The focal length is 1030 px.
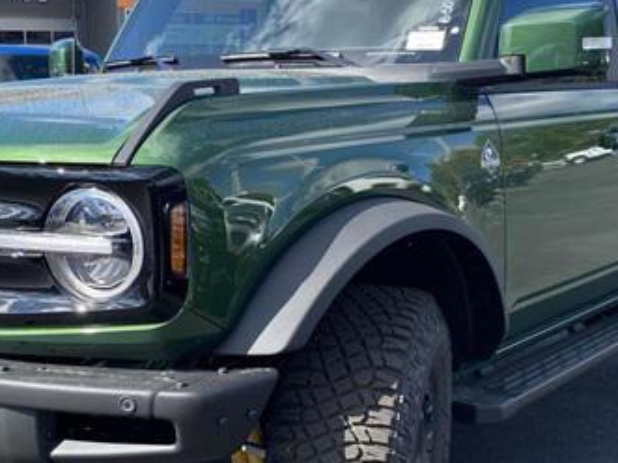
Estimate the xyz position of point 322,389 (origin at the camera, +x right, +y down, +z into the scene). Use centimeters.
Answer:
(3, 39, 250)

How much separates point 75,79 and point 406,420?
1.84m

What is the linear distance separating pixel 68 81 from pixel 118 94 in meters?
0.89

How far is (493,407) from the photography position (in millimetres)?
3008

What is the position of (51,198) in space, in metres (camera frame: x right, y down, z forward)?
(-0.57, -0.07, 2.26)

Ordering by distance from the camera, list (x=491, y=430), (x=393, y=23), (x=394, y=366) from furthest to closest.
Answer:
(x=491, y=430) > (x=393, y=23) > (x=394, y=366)

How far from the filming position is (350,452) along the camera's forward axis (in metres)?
2.44

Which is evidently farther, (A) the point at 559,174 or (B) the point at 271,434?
(A) the point at 559,174

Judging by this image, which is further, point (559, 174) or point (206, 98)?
point (559, 174)

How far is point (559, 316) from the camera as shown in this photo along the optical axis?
3880 millimetres

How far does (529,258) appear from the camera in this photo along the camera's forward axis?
11.3 ft

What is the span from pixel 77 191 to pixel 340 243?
632 millimetres

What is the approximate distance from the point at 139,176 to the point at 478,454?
258cm

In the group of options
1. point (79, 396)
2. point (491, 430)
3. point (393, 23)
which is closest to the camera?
point (79, 396)

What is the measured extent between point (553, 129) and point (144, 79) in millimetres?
1414

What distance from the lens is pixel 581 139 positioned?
3792 millimetres

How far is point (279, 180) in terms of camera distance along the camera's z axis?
241 centimetres

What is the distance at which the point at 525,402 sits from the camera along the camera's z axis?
3.14 metres

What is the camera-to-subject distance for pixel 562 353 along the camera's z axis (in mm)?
3777

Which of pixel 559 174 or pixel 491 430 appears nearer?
pixel 559 174

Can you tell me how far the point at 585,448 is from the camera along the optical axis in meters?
4.35

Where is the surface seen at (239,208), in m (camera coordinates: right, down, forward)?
(-0.16, -0.05, 2.30)

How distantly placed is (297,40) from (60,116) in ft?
4.33
